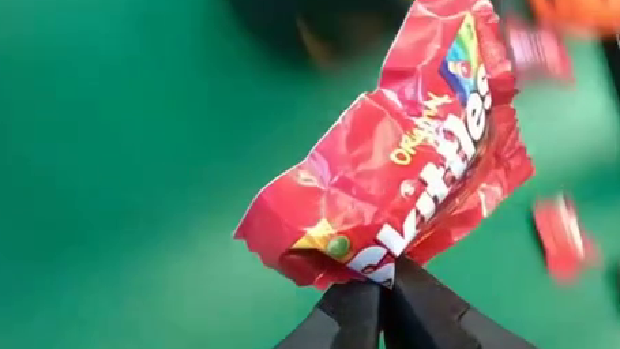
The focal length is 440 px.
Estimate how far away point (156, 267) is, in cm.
24.9
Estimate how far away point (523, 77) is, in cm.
47.2
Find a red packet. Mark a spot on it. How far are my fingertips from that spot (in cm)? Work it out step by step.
Where the fingertips would meet: at (383, 273), depth ≈ 11.0 cm
Red packet: at (401, 186), depth ≈ 9.2 cm
Forward = object depth - fingertip depth = 9.2 - 11.0 = -1.8 cm
Right of the fingertips ≈ 0.2 cm
Down from the fingertips ≈ -2.1 cm
Straight-line distance = sqrt(forward^2 + right^2 + down^2) = sqrt((-1.8)^2 + 0.2^2 + (-2.1)^2) = 2.8 cm
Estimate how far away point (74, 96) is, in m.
0.24
